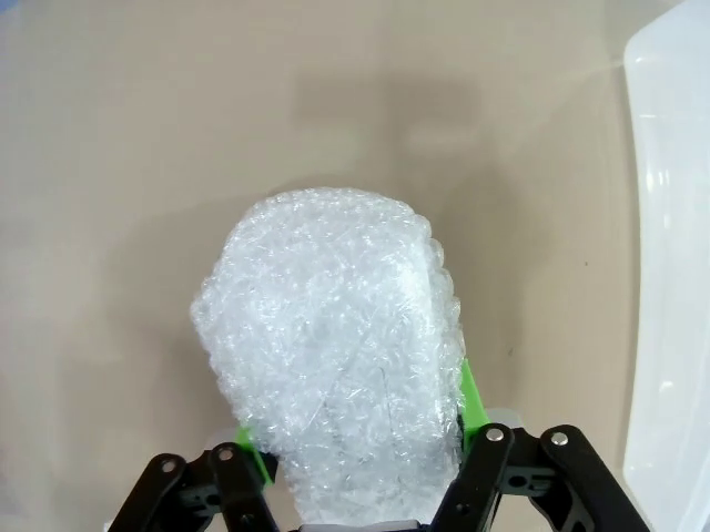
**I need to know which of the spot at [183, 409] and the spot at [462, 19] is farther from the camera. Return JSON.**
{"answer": "spot at [183, 409]"}

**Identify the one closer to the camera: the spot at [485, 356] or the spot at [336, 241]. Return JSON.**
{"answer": "spot at [336, 241]"}

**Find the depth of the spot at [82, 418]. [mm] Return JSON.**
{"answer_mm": 182}

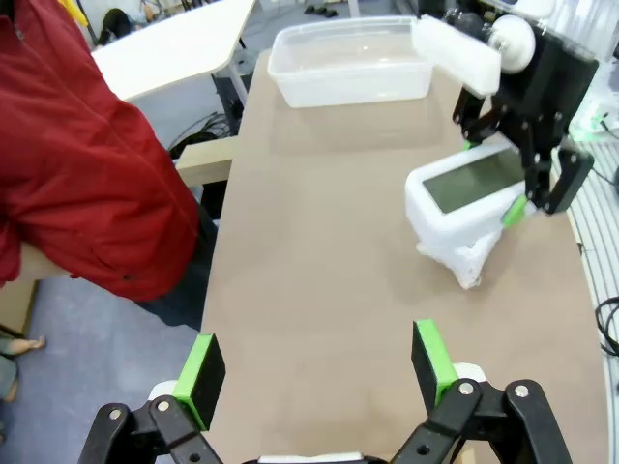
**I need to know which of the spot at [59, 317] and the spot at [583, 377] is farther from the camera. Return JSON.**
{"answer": "spot at [59, 317]"}

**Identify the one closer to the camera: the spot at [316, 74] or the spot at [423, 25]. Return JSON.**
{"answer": "spot at [423, 25]"}

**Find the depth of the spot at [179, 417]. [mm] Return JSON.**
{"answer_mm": 88}

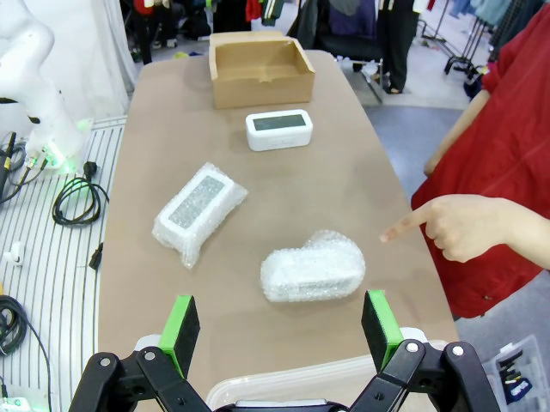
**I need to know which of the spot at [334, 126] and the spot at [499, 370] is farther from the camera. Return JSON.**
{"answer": "spot at [499, 370]"}

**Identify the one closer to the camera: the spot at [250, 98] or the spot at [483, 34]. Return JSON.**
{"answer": "spot at [250, 98]"}

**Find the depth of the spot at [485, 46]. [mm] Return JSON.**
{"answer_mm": 3268}

